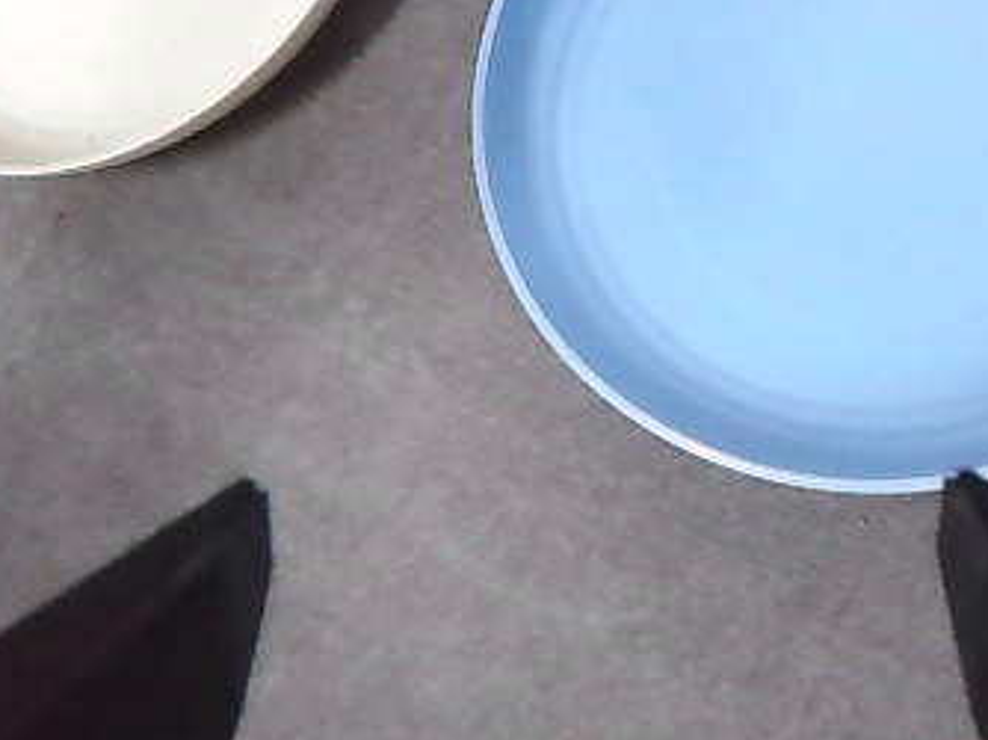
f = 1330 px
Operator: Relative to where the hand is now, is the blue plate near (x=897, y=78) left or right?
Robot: It's right for the blue plate.
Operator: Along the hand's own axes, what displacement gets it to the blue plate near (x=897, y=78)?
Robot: Move the gripper 7.4 cm right, 2.2 cm down and 22.3 cm forward.
